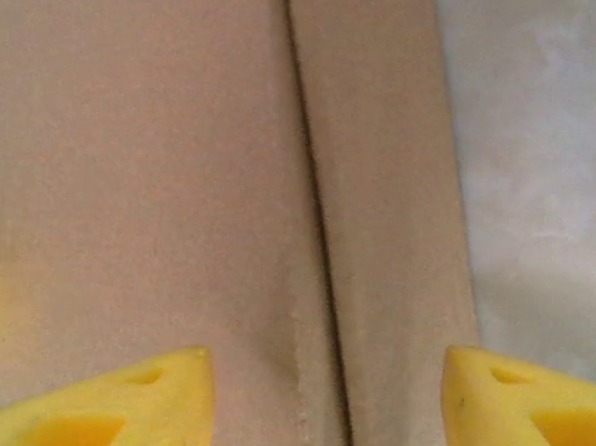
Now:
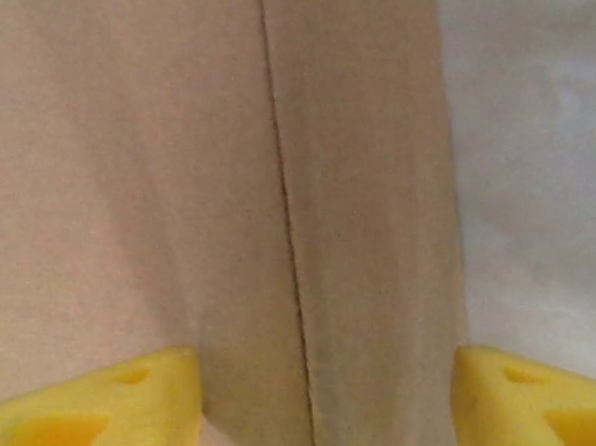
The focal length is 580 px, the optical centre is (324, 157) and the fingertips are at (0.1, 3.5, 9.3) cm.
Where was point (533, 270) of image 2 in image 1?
[530, 203]
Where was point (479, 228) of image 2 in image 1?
[483, 170]
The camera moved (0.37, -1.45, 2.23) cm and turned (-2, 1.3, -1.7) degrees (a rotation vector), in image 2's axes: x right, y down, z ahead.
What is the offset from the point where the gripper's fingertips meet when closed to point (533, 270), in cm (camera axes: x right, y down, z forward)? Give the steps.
Same point in image 1: (530, 203)
Lens distortion: small
Without the rotation = (530, 203) rotated by (2, -1.3, 1.7) degrees = (514, 188)
Parallax in y = 188 - 270 = -82 px
Pixels from centre = 188 - 157 = 31 px
Depth = (focal length * move down - pixels from centre * move ahead) / parallax = (580 * (-1.45) - 31 * 2.23) / (-82) = (-841 - 69.13) / (-82) = -910.13 / (-82) = 11.1 cm
Right of the camera = (x - centre x) * depth / focal length = (533 - 324) * 11.1 / 580 = 4.0 cm
Down from the camera = (y - centre y) * depth / focal length = (270 - 157) * 11.1 / 580 = 2.2 cm
From the fingertips = (right, down, depth) - fingertips = (4.0, 2.2, 11.1) - (0.1, 3.5, 9.3) = (3.9, -1.3, 1.8) cm
Between the fingers? no
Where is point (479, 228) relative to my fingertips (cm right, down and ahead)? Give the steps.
Same point in image 1: (483, 170)
Lens distortion: small
Without the rotation = (483, 170) rotated by (2, -1.3, 1.7) degrees = (469, 154)
Parallax in y = 154 - 228 = -74 px
Pixels from centre = 154 - 157 = -3 px
Depth = (focal length * move down - pixels from centre * move ahead) / parallax = (580 * (-1.45) - (-3) * 2.23) / (-74) = (-841 - (-6.69)) / (-74) = -834.31 / (-74) = 11.3 cm
Right of the camera = (x - centre x) * depth / focal length = (479 - 324) * 11.3 / 580 = 3.0 cm
Down from the camera = (y - centre y) * depth / focal length = (228 - 157) * 11.3 / 580 = 1.4 cm
From the fingertips = (right, down, depth) - fingertips = (3.0, 1.4, 11.3) - (0.1, 3.5, 9.3) = (2.9, -2.1, 2.0) cm
Between the fingers? no
